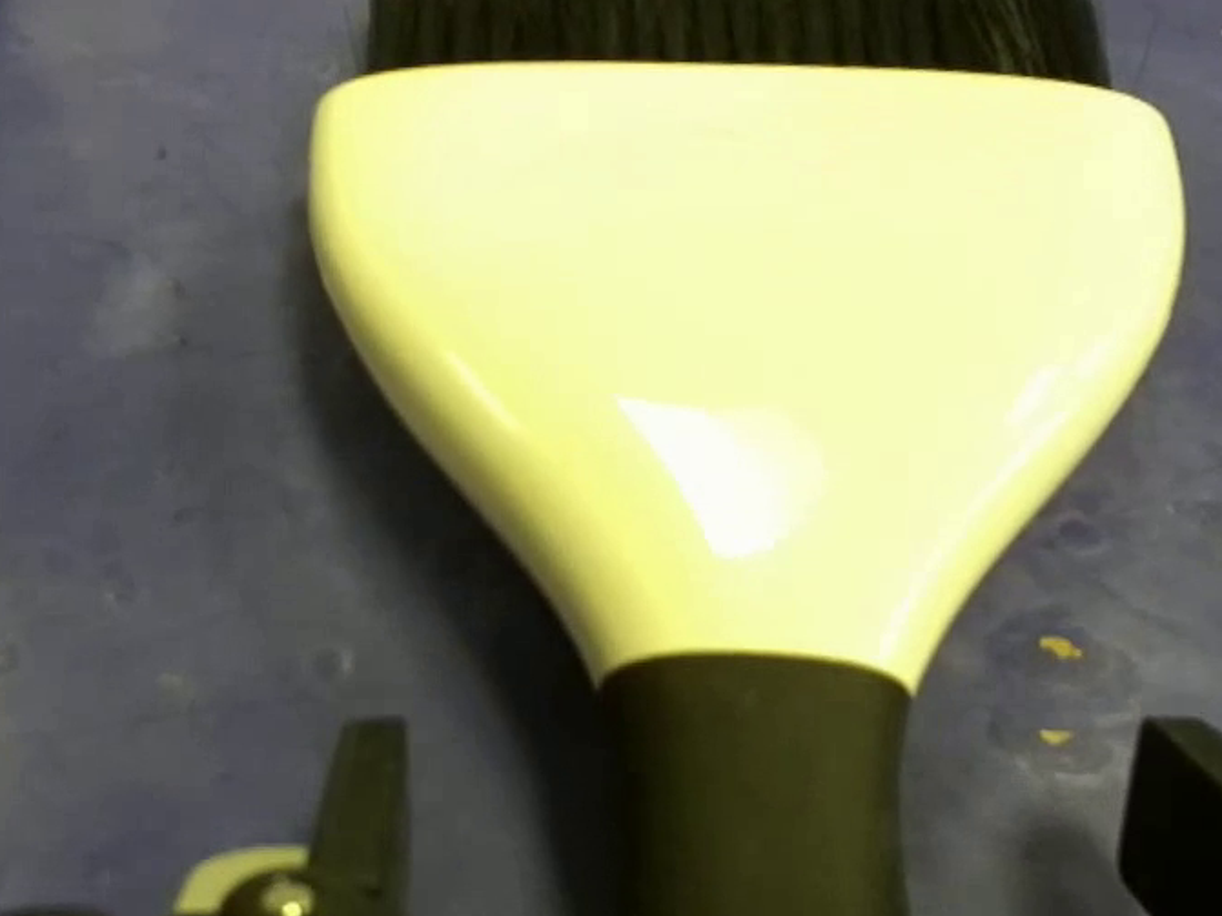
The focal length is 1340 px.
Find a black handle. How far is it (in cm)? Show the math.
Location: (756, 736)
Edge pixels: (626, 866), (899, 855)
Apparent span = sqrt((899 - 626)**2 + (866 - 855)**2) = 273 px
Physical span ~ 3.0 cm
Depth = focal length * physical span / apparent span = 1340 * 3.0 / 273 = 14.7 cm
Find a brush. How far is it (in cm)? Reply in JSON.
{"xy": [747, 290], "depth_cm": 18.9}
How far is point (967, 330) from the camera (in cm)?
18.4
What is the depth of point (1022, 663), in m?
0.189
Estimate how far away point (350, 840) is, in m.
0.127
